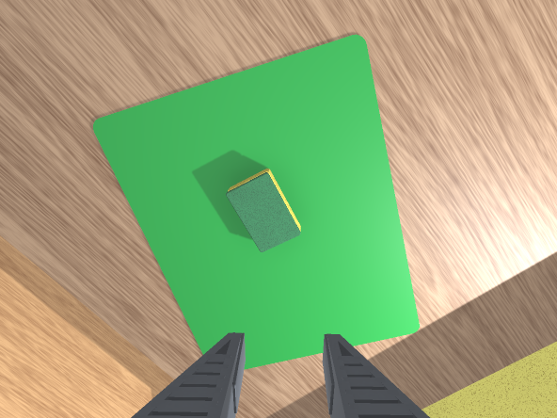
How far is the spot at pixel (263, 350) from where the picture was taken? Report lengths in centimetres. 51.3
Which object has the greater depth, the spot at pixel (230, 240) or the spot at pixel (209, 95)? spot at pixel (230, 240)
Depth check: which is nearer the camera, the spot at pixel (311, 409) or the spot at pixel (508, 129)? spot at pixel (508, 129)
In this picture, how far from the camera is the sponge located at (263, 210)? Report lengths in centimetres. 40.4
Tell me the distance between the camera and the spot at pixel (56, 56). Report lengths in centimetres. 38.3
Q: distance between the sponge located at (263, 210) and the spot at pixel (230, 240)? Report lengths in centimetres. 7.8
